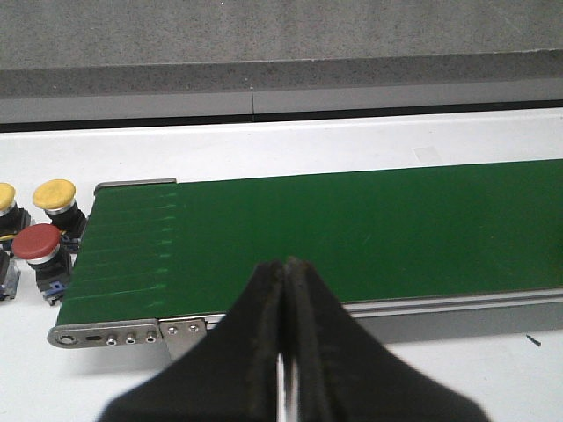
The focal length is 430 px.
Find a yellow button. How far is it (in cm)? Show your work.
Location: (55, 193)
Opposite edges: (33, 194), (74, 194)
Span in pixels = 74 − 33 = 41 px
Real span ≈ 3.7 cm
Depth = focal length × real span / span in pixels = 430 × 3.7 / 41 = 38.8 cm
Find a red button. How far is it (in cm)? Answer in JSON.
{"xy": [36, 241], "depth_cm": 36.8}
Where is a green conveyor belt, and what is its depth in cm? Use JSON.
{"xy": [172, 250], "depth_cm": 36.9}
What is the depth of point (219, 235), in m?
0.381
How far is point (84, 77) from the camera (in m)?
0.546
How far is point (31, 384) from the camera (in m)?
0.356
